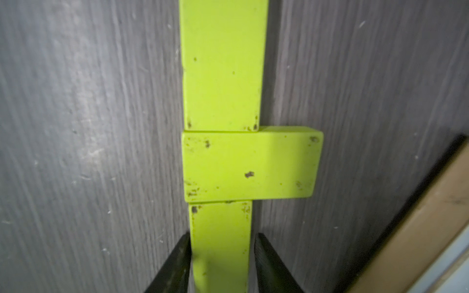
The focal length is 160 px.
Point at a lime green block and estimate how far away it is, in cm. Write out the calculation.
Location: (222, 26)
Opposite edges: (182, 65), (263, 65)
Span in pixels = 263 − 182 = 81 px
Real span ≈ 2.9 cm
Depth = focal length × real span ÷ span in pixels = 160 × 2.9 ÷ 81 = 5.7 cm
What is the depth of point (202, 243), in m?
0.078
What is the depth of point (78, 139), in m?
0.073
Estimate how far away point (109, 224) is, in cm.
8.5
